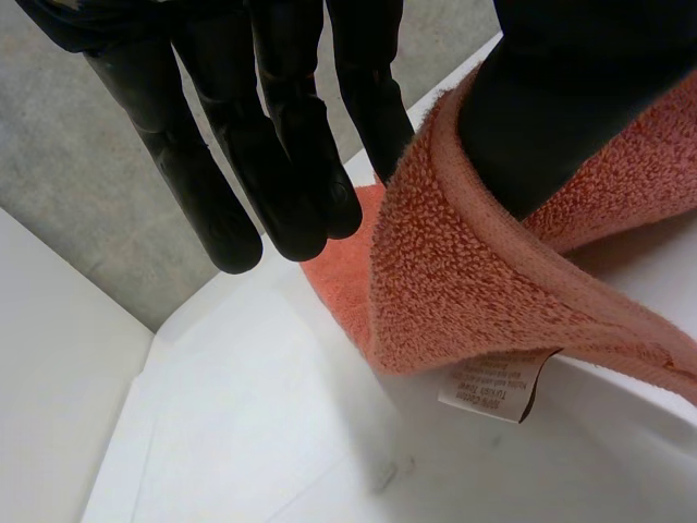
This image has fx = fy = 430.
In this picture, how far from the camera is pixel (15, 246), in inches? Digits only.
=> 22.4
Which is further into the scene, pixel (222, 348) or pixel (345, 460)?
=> pixel (222, 348)
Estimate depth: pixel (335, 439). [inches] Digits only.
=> 9.1
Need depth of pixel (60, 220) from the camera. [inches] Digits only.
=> 25.2
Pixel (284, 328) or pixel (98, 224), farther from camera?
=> pixel (98, 224)
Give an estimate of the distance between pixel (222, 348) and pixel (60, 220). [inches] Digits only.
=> 15.6
